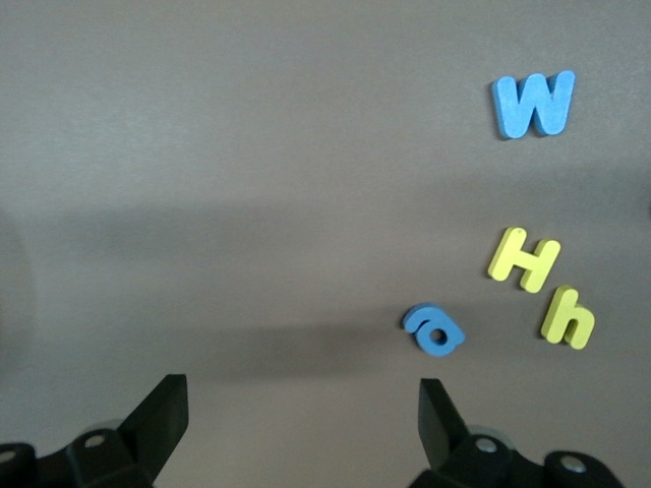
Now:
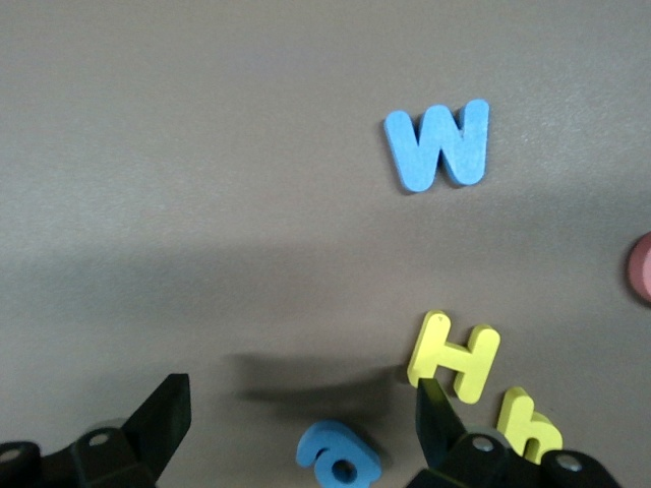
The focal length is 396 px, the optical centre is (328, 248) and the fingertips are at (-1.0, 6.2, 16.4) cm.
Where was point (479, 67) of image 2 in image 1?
[569, 44]
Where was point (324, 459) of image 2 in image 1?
[425, 328]
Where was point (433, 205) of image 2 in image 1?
[521, 149]
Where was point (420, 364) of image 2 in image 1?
[500, 264]
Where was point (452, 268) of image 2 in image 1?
[529, 197]
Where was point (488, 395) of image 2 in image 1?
[545, 289]
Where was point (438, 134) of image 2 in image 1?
[535, 96]
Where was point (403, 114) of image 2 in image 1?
[511, 79]
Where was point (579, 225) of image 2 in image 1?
[628, 169]
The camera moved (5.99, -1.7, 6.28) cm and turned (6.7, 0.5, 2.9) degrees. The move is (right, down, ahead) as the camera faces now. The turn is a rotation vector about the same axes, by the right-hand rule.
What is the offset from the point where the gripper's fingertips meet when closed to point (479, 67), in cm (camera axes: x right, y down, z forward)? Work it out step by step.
Match in image 1: (569, 44)
Lens distortion: small
With the camera's turn undone = (569, 44) rotated by (-6.7, -0.5, -2.9) degrees = (543, 89)
Disparity in x = 543 - 479 = 64 px
Pixels from centre = 543 - 328 = 215 px
Depth = (focal length * move right - pixels from centre * move ahead) / disparity = (396 * 5.99 - 215 * 6.28) / 64 = (2372.04 - 1350.2) / 64 = 1021.84 / 64 = 16.0 cm
Right of the camera = (x - centre x) * depth / focal length = (479 - 328) * 16.0 / 396 = 6.1 cm
Down from the camera = (y - centre y) * depth / focal length = (67 - 248) * 16.0 / 396 = -7.3 cm
Offset = (right, down, depth) - fingertips = (6.1, -7.3, 16.0) - (-1.0, 6.2, 16.4) = (7.1, -13.5, -0.4) cm
Is that point where the fingertips would close? no
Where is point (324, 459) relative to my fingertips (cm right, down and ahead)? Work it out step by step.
Match in image 1: (425, 328)
Lens distortion: small
With the camera's turn undone = (425, 328) rotated by (-6.7, -0.5, -2.9) degrees = (429, 372)
Disparity in x = 429 - 324 = 105 px
Pixels from centre = 429 - 328 = 101 px
Depth = (focal length * move right - pixels from centre * move ahead) / disparity = (396 * 5.99 - 101 * 6.28) / 105 = (2372.04 - 634.28) / 105 = 1737.76 / 105 = 16.6 cm
Right of the camera ≈ -0.2 cm
Down from the camera ≈ 9.0 cm
Offset = (right, down, depth) - fingertips = (-0.2, 9.0, 16.6) - (-1.0, 6.2, 16.4) = (0.8, 2.8, 0.2) cm
Is that point where the fingertips would close? no
